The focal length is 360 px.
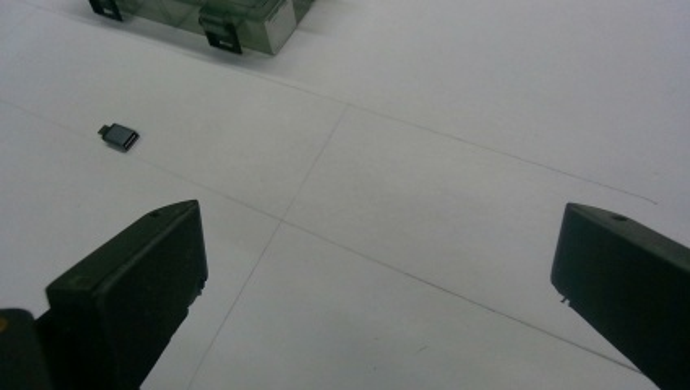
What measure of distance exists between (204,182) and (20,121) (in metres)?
0.158

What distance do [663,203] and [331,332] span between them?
197 millimetres

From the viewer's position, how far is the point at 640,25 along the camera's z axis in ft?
0.842

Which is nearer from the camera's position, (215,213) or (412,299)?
(412,299)

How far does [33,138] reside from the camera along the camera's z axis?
0.248 meters

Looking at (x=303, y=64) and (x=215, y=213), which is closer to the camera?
(x=215, y=213)

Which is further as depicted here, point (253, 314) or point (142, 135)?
point (142, 135)

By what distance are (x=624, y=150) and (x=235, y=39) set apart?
0.265 metres

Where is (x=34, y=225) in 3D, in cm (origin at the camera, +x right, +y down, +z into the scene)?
(-19.1, 1.9, 21.7)

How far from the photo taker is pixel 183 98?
255 millimetres

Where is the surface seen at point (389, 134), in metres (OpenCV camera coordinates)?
(0.029, -0.039, 0.229)

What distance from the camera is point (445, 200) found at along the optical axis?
0.206 metres

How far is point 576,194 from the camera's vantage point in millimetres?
202

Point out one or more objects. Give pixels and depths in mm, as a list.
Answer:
- small dark adapter (119,137): 233 mm

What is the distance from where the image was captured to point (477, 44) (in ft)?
0.850

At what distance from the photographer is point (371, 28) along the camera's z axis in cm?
27.4

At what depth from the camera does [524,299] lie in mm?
179

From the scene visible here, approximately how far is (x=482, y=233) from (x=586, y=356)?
74 millimetres
